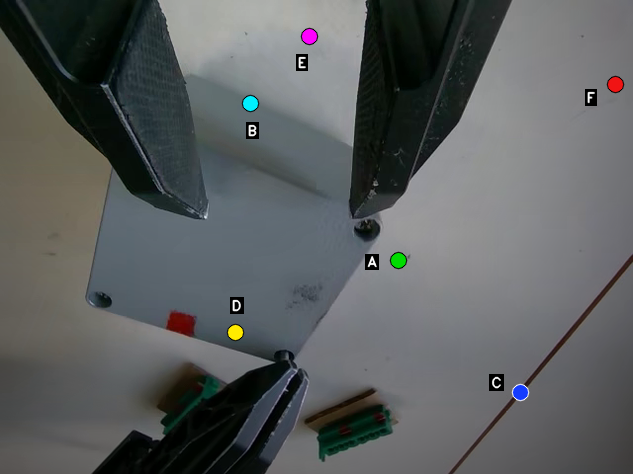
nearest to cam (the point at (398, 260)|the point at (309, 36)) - The point at (309, 36).
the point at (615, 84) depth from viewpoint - 147 mm.
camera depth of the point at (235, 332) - 136 mm.
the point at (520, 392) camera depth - 228 mm.
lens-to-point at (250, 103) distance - 150 mm.
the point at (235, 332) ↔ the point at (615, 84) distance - 170 mm.
